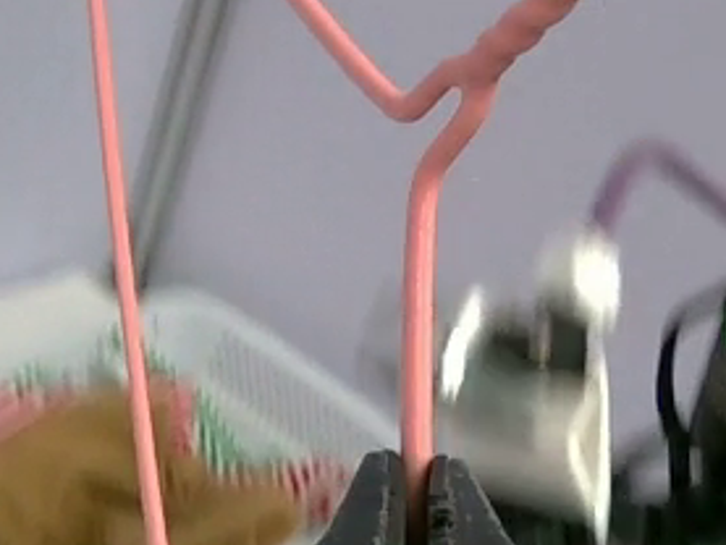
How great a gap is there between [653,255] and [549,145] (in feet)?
0.390

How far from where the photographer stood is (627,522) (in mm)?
289

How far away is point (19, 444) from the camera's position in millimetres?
598

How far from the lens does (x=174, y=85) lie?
0.967m

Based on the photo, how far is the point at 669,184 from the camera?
75.6 cm

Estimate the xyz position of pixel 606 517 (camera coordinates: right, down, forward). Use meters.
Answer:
(0.071, 0.071, 0.286)

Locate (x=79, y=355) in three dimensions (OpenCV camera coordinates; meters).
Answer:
(-0.201, 0.060, 0.744)

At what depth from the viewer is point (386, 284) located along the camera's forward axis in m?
0.918

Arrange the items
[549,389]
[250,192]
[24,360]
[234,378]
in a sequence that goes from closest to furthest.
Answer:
[549,389]
[24,360]
[234,378]
[250,192]

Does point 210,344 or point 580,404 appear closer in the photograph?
point 580,404

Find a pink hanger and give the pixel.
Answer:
[418,297]

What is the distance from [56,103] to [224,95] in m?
0.158

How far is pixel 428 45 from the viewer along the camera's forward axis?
842 millimetres

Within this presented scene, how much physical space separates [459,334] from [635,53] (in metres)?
0.558

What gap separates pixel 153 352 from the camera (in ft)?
2.678

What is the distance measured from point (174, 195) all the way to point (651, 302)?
1.594 ft

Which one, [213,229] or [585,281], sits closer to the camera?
[585,281]

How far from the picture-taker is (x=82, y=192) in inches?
37.89
